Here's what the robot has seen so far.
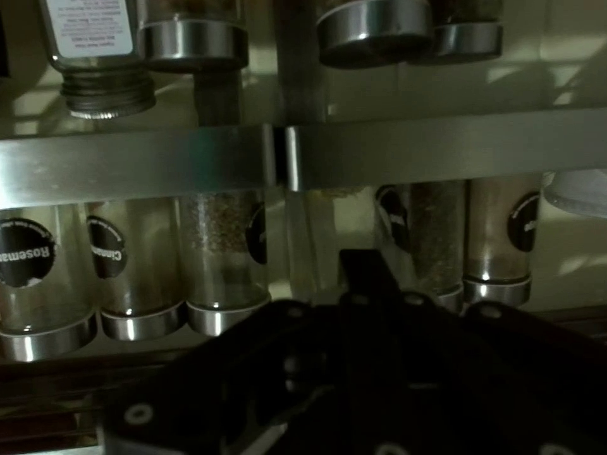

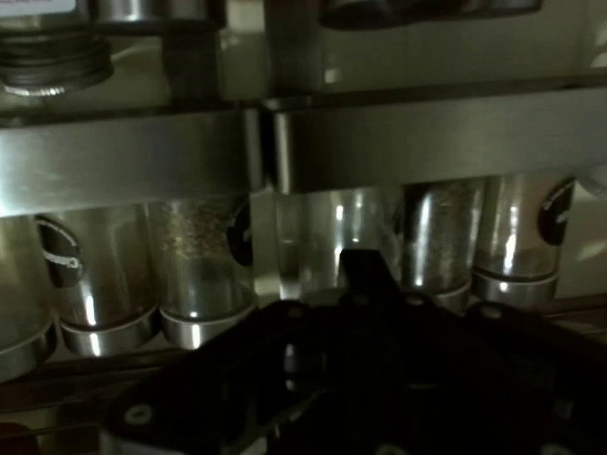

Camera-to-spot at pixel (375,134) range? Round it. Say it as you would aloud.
Fourteen centimetres

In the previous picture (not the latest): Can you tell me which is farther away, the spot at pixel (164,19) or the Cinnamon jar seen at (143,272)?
The Cinnamon jar seen at (143,272)

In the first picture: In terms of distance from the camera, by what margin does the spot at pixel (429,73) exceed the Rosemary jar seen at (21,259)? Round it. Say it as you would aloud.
Seven centimetres

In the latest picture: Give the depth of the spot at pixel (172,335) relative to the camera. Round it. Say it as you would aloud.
Nineteen centimetres

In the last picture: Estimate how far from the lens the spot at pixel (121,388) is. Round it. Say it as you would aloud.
Twenty-two centimetres

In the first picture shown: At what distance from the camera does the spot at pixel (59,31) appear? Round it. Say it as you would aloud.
Eighteen centimetres

